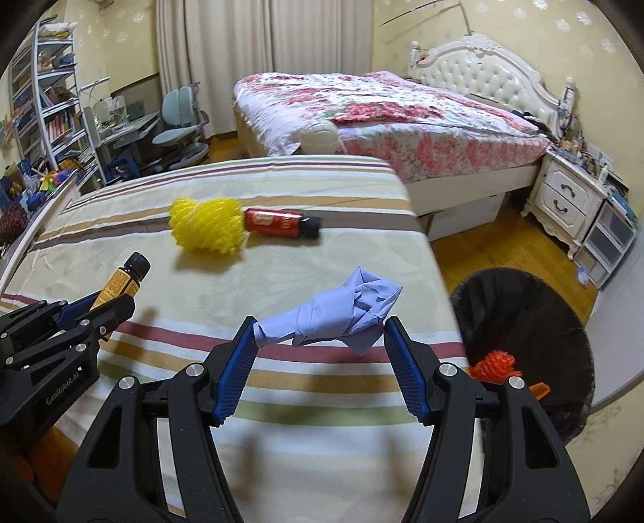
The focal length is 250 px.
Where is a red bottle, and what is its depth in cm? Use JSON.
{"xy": [289, 224], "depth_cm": 21.5}
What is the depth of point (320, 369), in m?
0.14
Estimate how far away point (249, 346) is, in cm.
9.8
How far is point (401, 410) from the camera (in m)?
0.12
